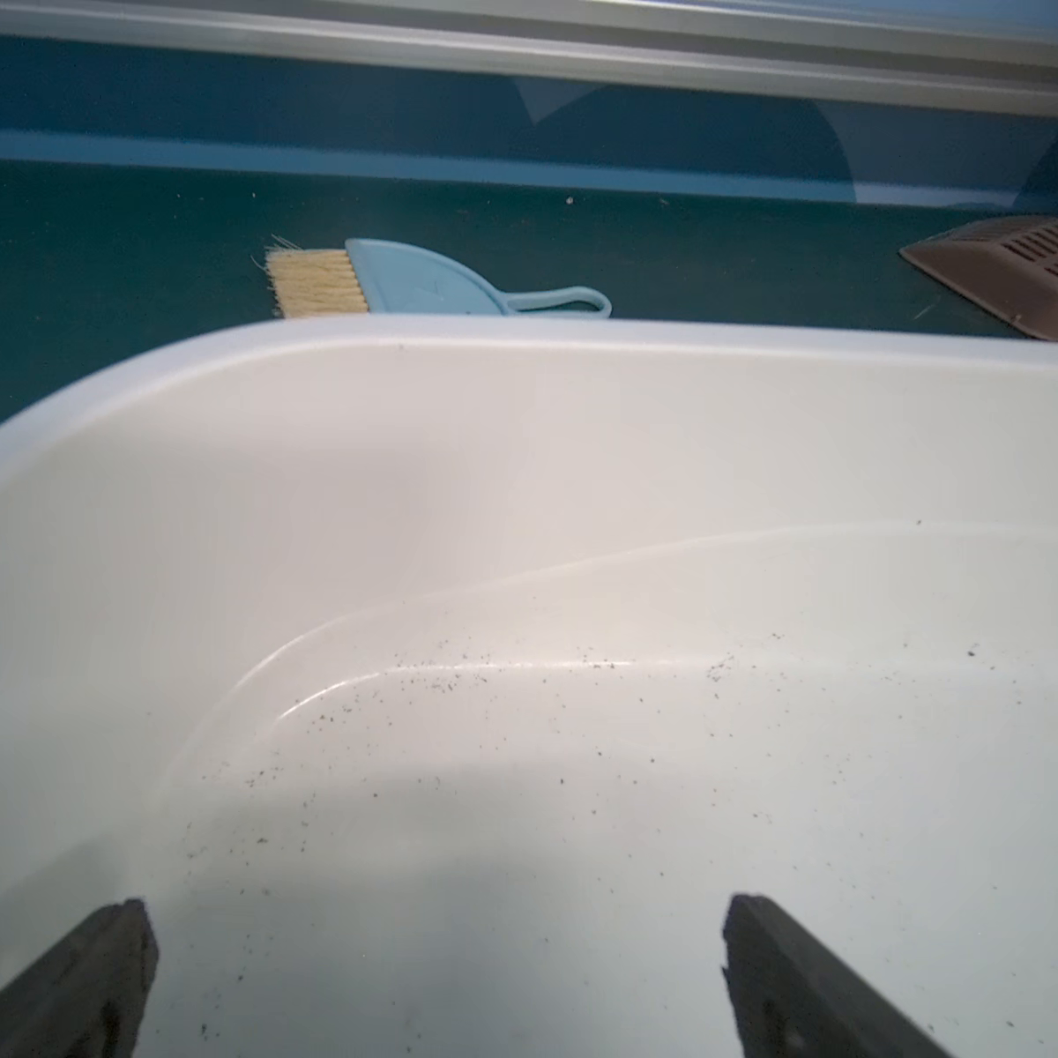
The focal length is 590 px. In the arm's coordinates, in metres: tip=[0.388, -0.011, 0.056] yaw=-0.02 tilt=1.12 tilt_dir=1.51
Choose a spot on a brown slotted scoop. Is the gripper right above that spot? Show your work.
Brown slotted scoop: at (1034, 271)
Spot straight below the gripper: (427, 926)
Error right in the image: about 0.298 m
Error up in the image: about 0.266 m
Image right, in the arm's axes = (cos(yaw), sin(yaw)) = (cos(-0.02), sin(-0.02)) = (1.000, -0.020)
Image up, in the arm's axes = (-sin(yaw), cos(yaw)) = (0.020, 1.000)
Move = error right * image right + error up * image up = 0.298 * (1.000, -0.020) + 0.266 * (0.020, 1.000) = (0.303, 0.260) m
Target = tip + move = (0.388, -0.011) + (0.303, 0.260) = (0.691, 0.249) m
Length of the move = sqrt(0.303^2 + 0.260^2) = 0.399 m
Lined up (within 0.02 m)? 0.399 >= 0.02, so no
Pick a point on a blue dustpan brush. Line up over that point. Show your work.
Blue dustpan brush: at (410, 283)
Spot straight below the gripper: (427, 926)
Error right in the image: about -0.012 m
Error up in the image: about 0.233 m
Image right, in the arm's axes = (cos(yaw), sin(yaw)) = (cos(-0.02), sin(-0.02)) = (1.000, -0.020)
Image up, in the arm's axes = (-sin(yaw), cos(yaw)) = (0.020, 1.000)
Move = error right * image right + error up * image up = -0.012 * (1.000, -0.020) + 0.233 * (0.020, 1.000) = (-0.007, 0.233) m
Target = tip + move = (0.388, -0.011) + (-0.007, 0.233) = (0.381, 0.222) m
Length of the move = sqrt((-0.007)^2 + 0.233^2) = 0.233 m
Lined up already (within 0.02 m)? 0.233 >= 0.02, so no
